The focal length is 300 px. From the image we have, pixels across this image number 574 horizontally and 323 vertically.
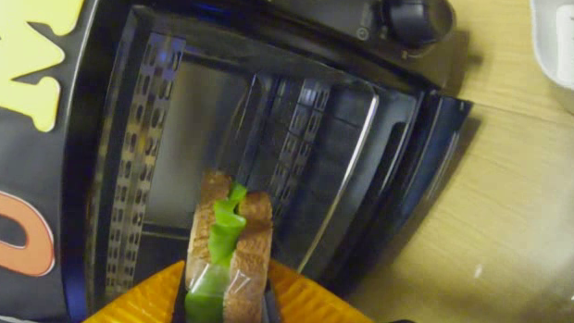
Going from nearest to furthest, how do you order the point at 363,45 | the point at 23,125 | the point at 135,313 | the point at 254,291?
1. the point at 135,313
2. the point at 254,291
3. the point at 363,45
4. the point at 23,125

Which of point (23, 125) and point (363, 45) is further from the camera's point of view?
point (23, 125)

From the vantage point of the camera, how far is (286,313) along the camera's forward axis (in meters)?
0.089

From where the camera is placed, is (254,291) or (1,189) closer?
(254,291)

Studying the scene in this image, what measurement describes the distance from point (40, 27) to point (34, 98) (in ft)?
0.523

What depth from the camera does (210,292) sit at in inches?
3.87

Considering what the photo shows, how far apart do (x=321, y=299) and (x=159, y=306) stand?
0.058 meters

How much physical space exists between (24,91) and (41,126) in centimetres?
8.8

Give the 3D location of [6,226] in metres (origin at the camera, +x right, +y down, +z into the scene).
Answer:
(-0.607, 0.186, 0.419)

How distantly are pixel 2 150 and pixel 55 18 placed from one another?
0.320 meters

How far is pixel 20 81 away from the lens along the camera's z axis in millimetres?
362

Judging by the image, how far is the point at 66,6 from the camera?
348 millimetres

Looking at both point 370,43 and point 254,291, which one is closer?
point 254,291

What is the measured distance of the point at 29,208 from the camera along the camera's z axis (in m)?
0.433

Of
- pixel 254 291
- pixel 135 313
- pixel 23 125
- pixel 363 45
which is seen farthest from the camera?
pixel 23 125

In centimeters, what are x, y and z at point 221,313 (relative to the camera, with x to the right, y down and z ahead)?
(-2.1, 6.6, 9.7)

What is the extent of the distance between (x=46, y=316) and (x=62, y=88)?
72.4cm

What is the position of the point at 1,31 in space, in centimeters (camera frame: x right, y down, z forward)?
(-52.8, -28.7, 30.6)

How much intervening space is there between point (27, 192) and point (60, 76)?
0.928 ft

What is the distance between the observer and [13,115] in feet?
1.222

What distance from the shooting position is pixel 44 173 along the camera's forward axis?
428mm

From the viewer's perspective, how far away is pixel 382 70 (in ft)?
0.457

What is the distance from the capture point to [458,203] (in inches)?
7.71
